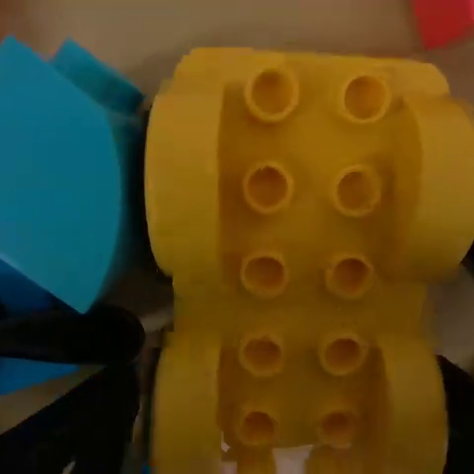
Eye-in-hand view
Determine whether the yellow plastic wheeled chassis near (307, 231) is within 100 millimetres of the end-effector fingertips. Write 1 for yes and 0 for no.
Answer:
1
